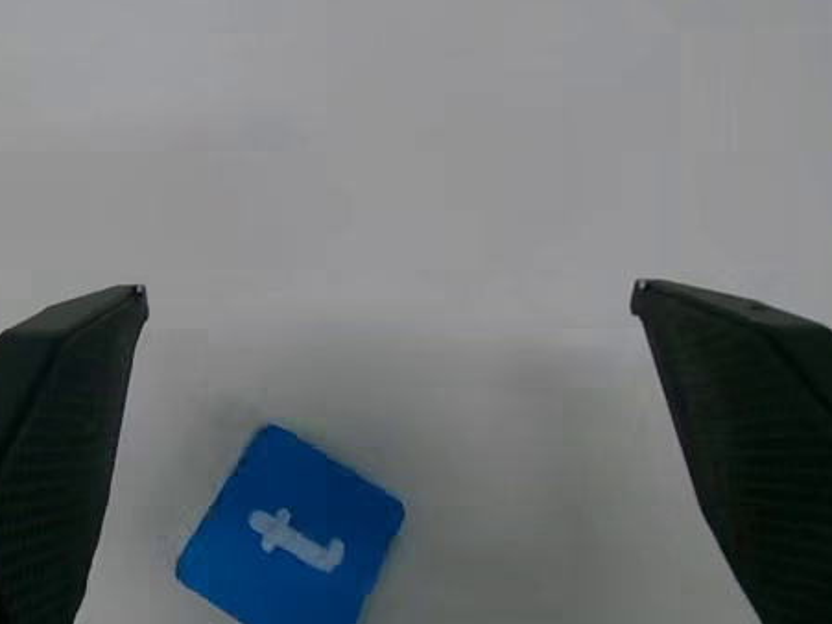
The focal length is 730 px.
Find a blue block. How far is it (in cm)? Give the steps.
Position in the image: (292, 543)
Opposite edges: (217, 498), (370, 592)
Apparent size = sqrt((370 - 217)**2 + (592 - 498)**2) = 180 px
Physical size ~ 3.0 cm
Distance = focal length * physical size / apparent size = 730 * 3.0 / 180 = 12.2 cm
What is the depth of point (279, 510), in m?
0.126
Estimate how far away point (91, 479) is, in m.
0.080
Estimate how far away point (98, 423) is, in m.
0.083
